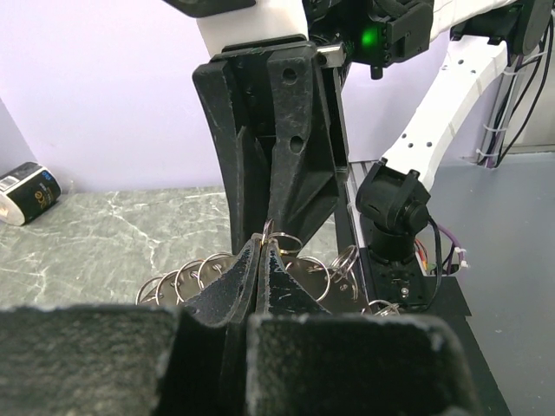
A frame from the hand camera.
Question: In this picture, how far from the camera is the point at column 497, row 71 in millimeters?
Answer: 412

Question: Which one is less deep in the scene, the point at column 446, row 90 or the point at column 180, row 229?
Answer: point at column 446, row 90

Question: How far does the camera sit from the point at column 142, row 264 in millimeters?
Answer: 573

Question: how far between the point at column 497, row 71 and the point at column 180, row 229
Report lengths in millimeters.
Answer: 547

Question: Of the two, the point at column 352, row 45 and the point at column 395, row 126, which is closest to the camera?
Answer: point at column 352, row 45

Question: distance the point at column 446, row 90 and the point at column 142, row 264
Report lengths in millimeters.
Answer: 522

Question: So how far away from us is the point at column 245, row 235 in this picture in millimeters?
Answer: 190

